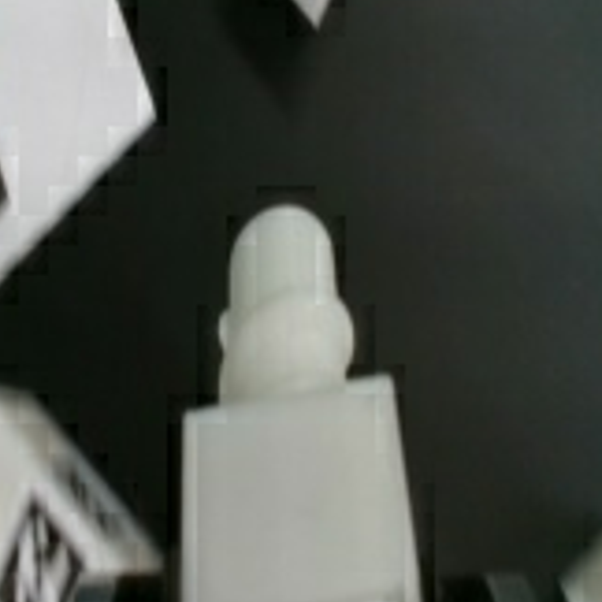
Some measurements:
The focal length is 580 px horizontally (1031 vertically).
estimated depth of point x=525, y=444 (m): 0.180
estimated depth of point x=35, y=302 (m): 0.189
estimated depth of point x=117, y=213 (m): 0.191
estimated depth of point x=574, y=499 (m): 0.178
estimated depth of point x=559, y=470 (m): 0.179
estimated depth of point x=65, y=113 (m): 0.195
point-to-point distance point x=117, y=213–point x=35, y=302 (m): 0.032
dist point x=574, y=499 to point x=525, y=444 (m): 0.016
